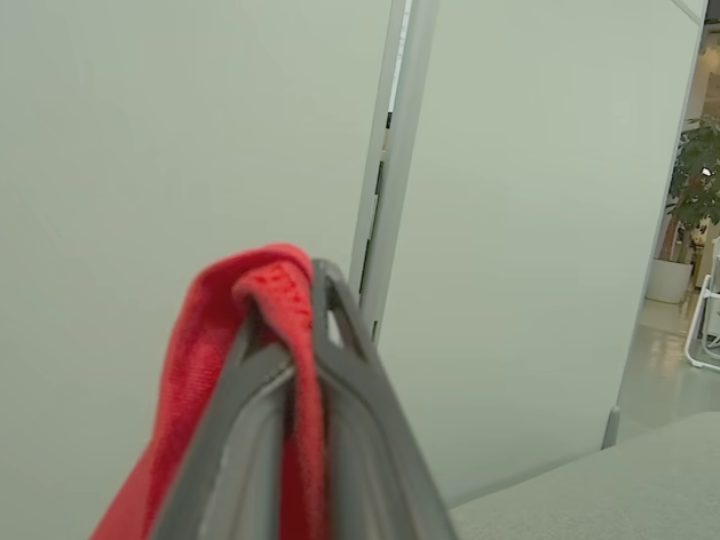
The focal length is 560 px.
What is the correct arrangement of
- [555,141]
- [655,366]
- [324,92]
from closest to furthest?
[324,92] < [555,141] < [655,366]

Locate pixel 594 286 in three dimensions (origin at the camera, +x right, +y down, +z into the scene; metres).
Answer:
(0.523, 0.035, 1.330)

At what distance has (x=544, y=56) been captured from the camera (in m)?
1.005

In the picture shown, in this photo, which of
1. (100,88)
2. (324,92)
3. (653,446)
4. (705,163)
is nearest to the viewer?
(100,88)

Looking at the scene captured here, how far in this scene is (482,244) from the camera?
1.002 metres

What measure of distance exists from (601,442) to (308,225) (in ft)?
3.839

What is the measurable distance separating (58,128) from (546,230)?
3.000ft

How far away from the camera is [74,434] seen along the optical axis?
22.30 inches

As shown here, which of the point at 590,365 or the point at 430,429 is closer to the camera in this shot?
the point at 430,429

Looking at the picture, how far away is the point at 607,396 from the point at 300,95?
3.943 feet

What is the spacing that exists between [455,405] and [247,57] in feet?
2.363

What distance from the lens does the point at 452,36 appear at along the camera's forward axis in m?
0.834

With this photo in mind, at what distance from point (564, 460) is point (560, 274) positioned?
50.6cm

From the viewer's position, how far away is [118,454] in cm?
60.7

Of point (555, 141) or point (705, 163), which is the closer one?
point (555, 141)

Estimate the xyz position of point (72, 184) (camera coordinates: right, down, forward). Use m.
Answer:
(-0.274, -0.082, 0.503)

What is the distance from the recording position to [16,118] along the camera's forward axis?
0.453 m

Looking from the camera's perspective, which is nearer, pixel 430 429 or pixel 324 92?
pixel 324 92

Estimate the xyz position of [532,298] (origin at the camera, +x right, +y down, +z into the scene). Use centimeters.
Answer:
(33.7, 5.3, 115.2)

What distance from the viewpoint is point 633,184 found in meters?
1.354

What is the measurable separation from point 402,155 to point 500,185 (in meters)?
0.255

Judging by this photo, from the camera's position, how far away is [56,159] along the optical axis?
486 mm

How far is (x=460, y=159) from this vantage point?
2.990 ft
